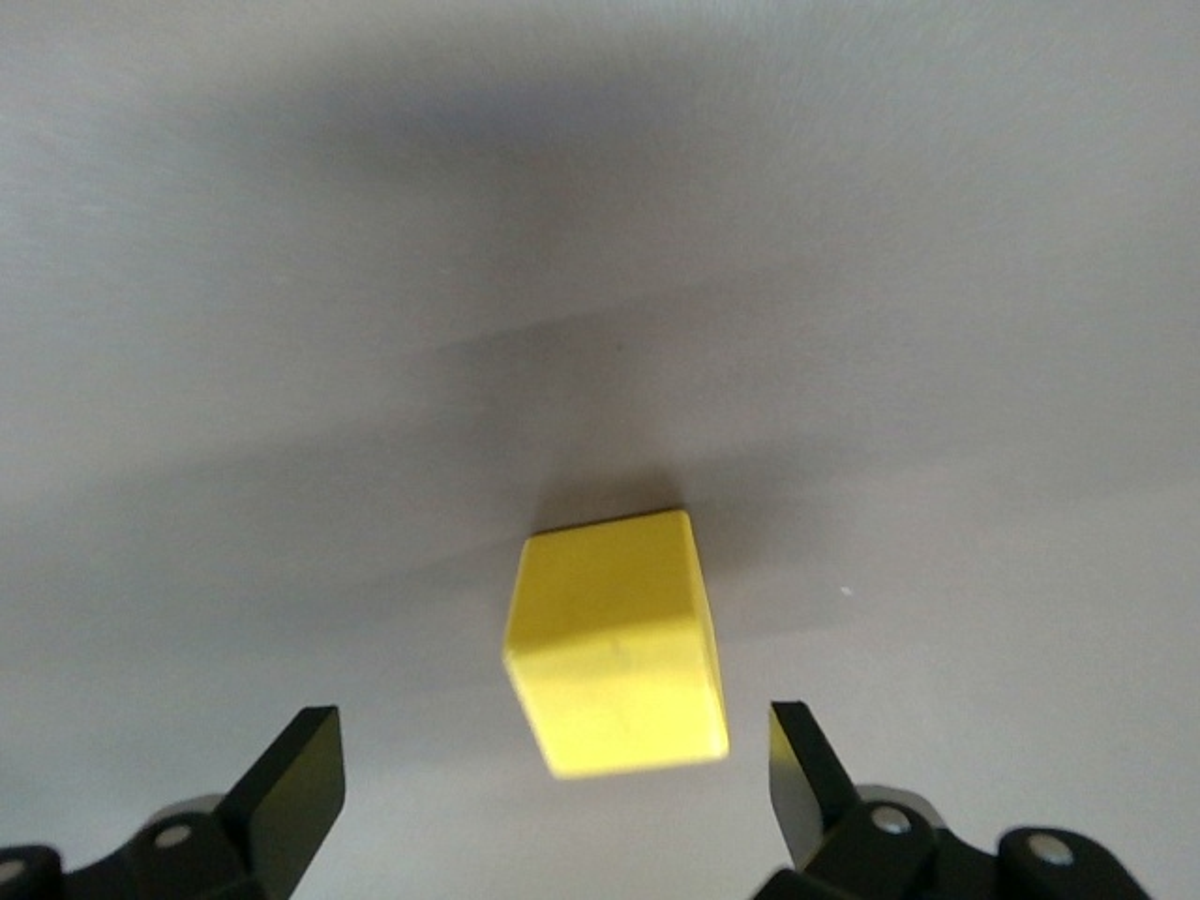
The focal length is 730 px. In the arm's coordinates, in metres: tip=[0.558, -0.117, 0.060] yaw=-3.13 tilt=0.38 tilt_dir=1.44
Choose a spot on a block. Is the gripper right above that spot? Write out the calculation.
Block: pixel (617, 644)
Spot straight below the gripper: (564, 658)
Error right in the image ≈ 0.013 m
Error up in the image ≈ 0.006 m
Image right, in the arm's axes = (cos(yaw), sin(yaw)) = (cos(-3.13), sin(-3.13)) = (-1.000, -0.012)
Image up, in the arm's axes = (-sin(yaw), cos(yaw)) = (0.012, -1.000)
Move = error right × image right + error up × image up = 0.013 × (-1.000, -0.012) + 0.006 × (0.012, -1.000) = (-0.013, -0.006) m
Target = tip + move = (0.558, -0.117) + (-0.013, -0.006) = (0.545, -0.123) m
Length of the move = √((-0.013)² + (-0.006)²) = 0.014 m
Lined up (within 0.02 m)? 0.014 < 0.02, so yes
